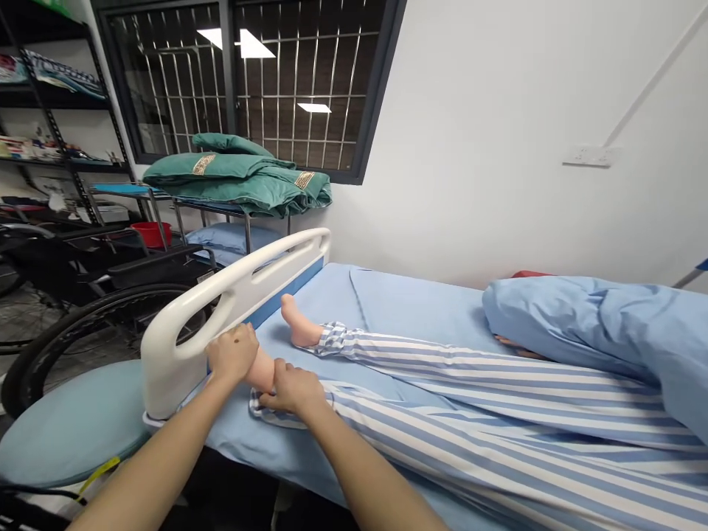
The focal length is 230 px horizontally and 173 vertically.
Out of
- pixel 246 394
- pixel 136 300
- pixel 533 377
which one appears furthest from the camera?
pixel 136 300

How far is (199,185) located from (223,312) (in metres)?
1.057

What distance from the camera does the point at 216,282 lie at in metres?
0.395

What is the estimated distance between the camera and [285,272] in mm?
674

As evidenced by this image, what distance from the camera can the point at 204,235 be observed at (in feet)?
4.508

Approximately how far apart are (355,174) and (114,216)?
2.036 metres

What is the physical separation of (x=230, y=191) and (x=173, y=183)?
0.438 meters

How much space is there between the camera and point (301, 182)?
1.099m

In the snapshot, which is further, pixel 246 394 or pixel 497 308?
pixel 497 308

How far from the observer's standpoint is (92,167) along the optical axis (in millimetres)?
1512

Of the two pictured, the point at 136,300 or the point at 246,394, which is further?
the point at 136,300

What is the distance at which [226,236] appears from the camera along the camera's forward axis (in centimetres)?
135.3

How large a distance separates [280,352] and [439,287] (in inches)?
28.89

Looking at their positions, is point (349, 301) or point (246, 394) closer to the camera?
point (246, 394)

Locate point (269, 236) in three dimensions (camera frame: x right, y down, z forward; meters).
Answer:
(-0.634, -0.289, 1.643)

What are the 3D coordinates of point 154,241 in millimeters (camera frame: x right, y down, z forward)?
(-1512, -241, 1540)

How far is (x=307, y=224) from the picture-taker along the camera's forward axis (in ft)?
5.124

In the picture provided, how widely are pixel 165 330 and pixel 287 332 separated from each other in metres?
0.332

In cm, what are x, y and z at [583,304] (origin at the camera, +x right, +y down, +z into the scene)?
(51.7, 11.7, 60.4)

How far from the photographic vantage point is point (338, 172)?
1.360 metres

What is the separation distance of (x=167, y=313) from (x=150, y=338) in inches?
2.10

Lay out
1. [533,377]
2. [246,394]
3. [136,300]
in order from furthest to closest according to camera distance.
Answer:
[136,300], [533,377], [246,394]

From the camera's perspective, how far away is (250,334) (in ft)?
1.284
